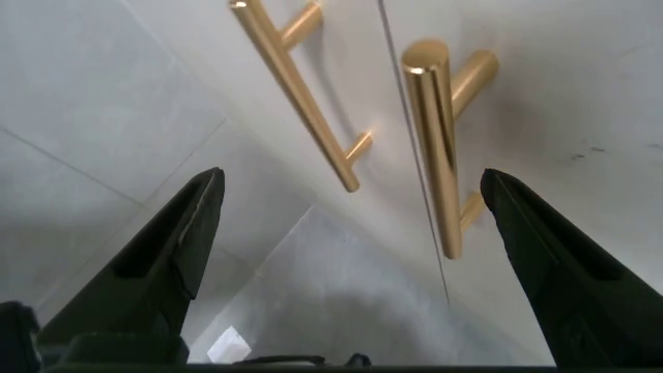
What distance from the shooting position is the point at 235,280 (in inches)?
34.02

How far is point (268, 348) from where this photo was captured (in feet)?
2.69

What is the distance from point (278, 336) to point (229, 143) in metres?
0.48

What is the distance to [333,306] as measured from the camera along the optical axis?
81.2 centimetres

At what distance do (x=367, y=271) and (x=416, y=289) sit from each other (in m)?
0.12

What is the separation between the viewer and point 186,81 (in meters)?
0.57

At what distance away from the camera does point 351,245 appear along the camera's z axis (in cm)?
87.0

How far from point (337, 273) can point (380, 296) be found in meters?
0.12

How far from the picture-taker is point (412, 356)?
2.304 ft

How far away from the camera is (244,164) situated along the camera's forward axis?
2.380ft

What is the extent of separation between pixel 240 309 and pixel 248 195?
1.110 feet

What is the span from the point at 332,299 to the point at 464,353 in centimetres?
31.0

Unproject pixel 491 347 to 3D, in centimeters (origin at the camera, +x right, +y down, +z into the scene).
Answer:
(32.2, 32.2, 66.7)

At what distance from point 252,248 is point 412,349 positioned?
1.442ft

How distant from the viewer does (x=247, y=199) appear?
77.6cm

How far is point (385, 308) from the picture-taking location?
2.522ft

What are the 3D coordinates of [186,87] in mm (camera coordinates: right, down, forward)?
(-247, -170, 580)

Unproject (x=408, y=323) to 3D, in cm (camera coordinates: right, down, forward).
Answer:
(17.2, 30.2, 73.6)
